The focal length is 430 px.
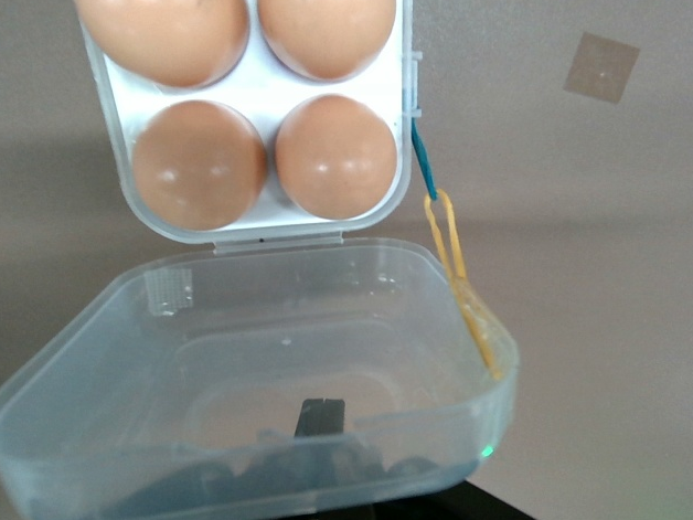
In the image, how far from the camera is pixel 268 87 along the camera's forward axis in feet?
0.472

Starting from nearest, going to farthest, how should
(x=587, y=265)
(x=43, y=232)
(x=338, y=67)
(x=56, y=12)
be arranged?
(x=338, y=67) → (x=56, y=12) → (x=43, y=232) → (x=587, y=265)

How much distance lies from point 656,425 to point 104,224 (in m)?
0.355

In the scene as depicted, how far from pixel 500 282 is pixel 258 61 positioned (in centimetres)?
15.9

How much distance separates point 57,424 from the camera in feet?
0.498

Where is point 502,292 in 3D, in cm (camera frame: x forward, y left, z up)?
(22.8, -8.4, -1.7)

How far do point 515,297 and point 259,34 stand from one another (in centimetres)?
17.8

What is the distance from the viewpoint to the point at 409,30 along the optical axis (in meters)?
0.166

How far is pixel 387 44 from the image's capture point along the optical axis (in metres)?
0.138

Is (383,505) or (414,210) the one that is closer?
(383,505)

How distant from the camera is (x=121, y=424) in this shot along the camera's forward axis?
7.34 inches

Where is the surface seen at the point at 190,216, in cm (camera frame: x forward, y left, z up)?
(13.5, 4.9, 1.3)

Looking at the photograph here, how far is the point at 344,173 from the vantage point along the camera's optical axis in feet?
0.447

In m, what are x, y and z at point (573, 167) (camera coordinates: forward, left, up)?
(0.206, -0.110, 0.045)

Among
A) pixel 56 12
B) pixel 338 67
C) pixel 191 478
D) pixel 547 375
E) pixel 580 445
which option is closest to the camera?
pixel 191 478

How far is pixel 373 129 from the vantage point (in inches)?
5.54

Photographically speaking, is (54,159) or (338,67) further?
(54,159)

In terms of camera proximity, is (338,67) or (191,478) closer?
(191,478)

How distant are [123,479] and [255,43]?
0.125 metres

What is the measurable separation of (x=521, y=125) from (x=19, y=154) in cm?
21.3

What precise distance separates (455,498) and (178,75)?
0.134 m

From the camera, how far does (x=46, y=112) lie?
0.549 ft

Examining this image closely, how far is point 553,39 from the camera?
0.597 feet
